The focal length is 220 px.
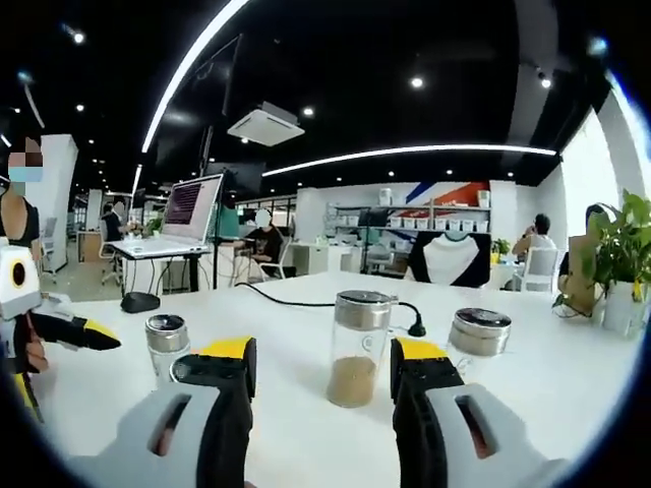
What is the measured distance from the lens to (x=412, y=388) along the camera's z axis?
0.057 meters

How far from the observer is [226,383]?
58 millimetres

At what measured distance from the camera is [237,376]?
0.210 feet

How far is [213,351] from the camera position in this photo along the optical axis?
0.076 metres

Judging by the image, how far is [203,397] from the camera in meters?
0.046
